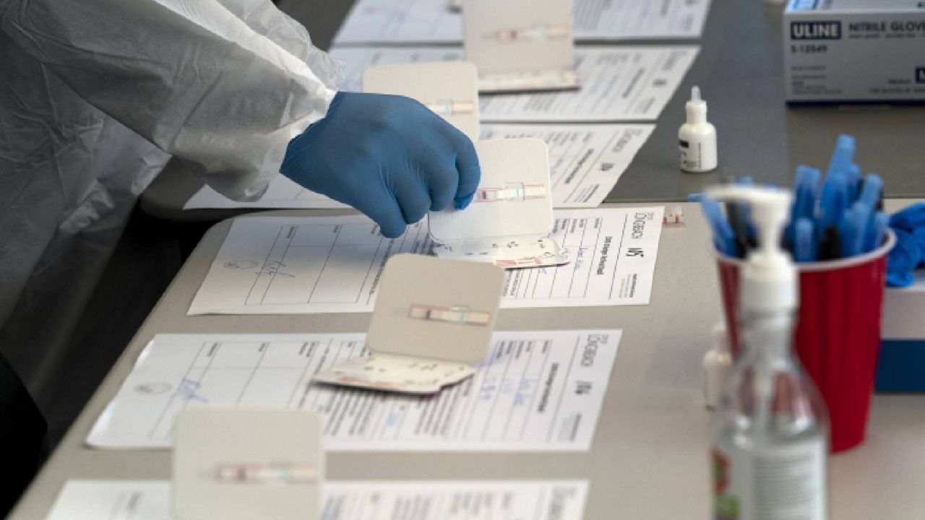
- Judging from the image, how far is the white dropper bottle seen at (x=716, y=365) from the blue nitrile glove seen at (x=385, y=160)? Give it in inches.
- Roughly 13.2 in.
- Which one is closer to the lens, the clear plastic bottle seen at (x=769, y=431) or the red plastic cup, in this image?
- The clear plastic bottle.
- Confirm or deny: the rapid antigen test cassette seen at (x=425, y=326) is wider than 2 in. Return a boolean.
- True
- 8 in of clearance, enough for the red plastic cup? Return a boolean.
- True
- How wide is the blue nitrile glove seen at (x=385, y=160) from the gripper's point of view? Give it in inches.
- Roughly 3.8 in.
